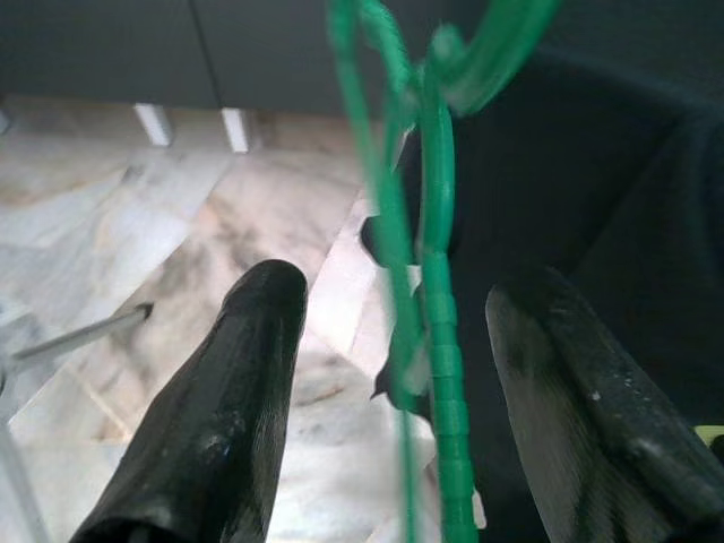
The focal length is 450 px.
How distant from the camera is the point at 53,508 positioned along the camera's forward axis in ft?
2.403

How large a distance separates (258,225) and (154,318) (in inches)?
11.12

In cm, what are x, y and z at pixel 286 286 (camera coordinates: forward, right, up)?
(9.2, -1.6, -0.3)

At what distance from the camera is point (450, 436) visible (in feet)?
0.243

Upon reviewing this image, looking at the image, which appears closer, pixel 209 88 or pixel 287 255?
pixel 209 88

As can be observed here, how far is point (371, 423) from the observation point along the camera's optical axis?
79.9 centimetres

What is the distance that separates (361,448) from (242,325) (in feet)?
2.507

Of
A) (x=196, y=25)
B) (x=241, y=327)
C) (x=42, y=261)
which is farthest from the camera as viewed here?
(x=42, y=261)

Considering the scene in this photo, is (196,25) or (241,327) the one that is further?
(196,25)

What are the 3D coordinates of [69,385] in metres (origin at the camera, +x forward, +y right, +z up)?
(0.822, -0.537, -0.202)

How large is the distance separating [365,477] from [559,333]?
0.759 metres

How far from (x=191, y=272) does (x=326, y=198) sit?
330 millimetres

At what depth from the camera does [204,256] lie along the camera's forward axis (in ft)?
3.113

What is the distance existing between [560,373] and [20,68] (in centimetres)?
107.3

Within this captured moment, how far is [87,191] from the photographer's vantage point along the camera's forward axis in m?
1.020

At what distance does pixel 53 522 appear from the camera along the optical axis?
72.3 centimetres

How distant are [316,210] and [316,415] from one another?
0.442 meters

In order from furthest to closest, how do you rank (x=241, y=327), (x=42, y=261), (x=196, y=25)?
1. (x=42, y=261)
2. (x=196, y=25)
3. (x=241, y=327)

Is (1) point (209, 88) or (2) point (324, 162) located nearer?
(1) point (209, 88)

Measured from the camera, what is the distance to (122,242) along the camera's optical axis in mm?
960

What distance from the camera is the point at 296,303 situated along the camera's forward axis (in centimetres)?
9.4

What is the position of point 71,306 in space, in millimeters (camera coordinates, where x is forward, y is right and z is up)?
(889, -576, -62)

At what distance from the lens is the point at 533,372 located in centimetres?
7.8
